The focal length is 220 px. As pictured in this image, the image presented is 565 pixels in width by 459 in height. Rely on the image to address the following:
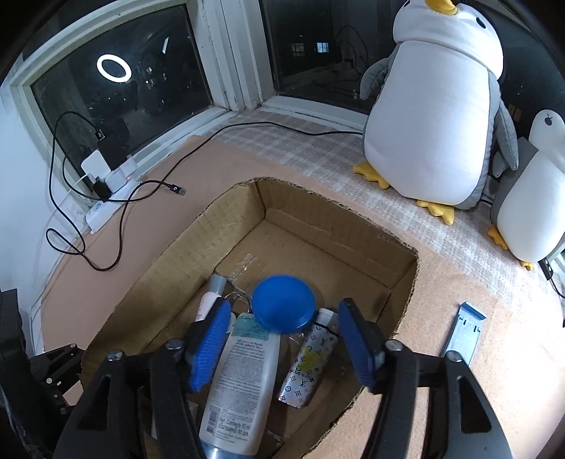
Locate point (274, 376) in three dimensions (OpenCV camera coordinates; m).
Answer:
(-0.007, 0.094, 0.136)

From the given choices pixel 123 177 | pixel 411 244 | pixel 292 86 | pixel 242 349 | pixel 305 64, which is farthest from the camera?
pixel 292 86

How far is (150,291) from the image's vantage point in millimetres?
157

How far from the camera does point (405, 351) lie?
6.6 cm

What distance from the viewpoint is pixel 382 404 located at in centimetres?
4.7

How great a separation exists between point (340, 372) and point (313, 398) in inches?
1.15

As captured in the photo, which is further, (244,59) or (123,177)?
(244,59)

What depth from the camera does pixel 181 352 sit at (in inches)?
2.72

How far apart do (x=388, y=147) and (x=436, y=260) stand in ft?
0.444

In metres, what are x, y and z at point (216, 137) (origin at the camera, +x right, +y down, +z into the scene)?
(-0.135, -0.215, 0.384)

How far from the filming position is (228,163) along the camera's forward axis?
320mm

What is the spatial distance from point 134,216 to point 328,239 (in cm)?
29.7

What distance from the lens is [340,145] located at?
31.8 centimetres

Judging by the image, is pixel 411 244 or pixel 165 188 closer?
pixel 411 244

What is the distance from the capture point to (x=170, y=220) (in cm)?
26.7

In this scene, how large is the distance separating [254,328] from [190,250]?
8.6 cm

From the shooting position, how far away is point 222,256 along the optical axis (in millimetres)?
212
